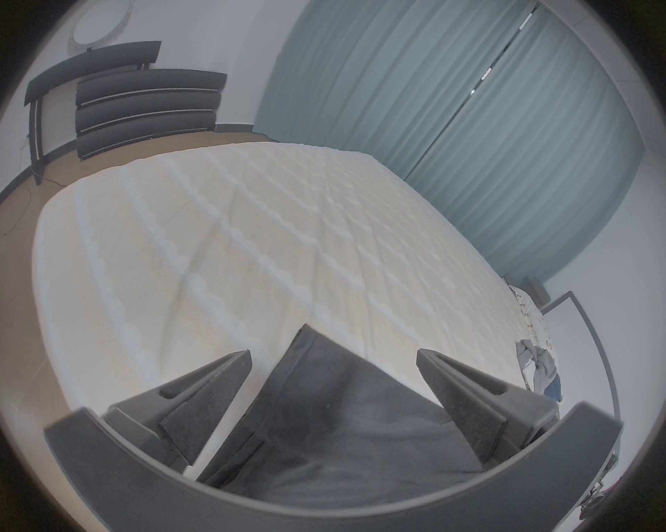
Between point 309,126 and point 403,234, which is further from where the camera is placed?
point 309,126

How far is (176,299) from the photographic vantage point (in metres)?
0.129

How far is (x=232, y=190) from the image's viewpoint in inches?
10.00

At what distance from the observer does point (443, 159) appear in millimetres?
1108

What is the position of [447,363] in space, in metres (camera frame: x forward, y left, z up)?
(0.070, -0.054, -0.046)

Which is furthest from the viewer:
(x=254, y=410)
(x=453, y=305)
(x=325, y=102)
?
(x=325, y=102)

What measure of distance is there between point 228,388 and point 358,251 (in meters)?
0.265

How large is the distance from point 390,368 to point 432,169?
149.7cm

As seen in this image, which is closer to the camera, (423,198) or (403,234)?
(403,234)

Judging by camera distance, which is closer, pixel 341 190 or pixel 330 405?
pixel 330 405

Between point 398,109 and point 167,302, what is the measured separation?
5.504 feet

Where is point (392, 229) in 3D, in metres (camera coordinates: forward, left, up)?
(0.437, -0.151, 0.093)

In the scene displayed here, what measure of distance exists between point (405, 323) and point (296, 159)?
0.475 metres

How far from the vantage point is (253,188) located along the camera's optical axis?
28.1cm

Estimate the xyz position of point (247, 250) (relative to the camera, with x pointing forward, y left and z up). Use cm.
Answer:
(20.1, 10.1, 1.9)

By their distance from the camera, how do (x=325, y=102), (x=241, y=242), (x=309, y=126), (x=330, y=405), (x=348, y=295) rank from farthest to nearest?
(x=309, y=126)
(x=325, y=102)
(x=348, y=295)
(x=241, y=242)
(x=330, y=405)

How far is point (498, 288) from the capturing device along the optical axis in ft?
2.533

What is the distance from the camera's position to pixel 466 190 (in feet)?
3.748

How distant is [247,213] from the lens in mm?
241

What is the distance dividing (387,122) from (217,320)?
163.8 cm

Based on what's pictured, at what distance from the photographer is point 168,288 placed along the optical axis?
0.426 feet

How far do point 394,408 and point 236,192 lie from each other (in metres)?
0.363

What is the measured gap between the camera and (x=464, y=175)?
3.582 feet
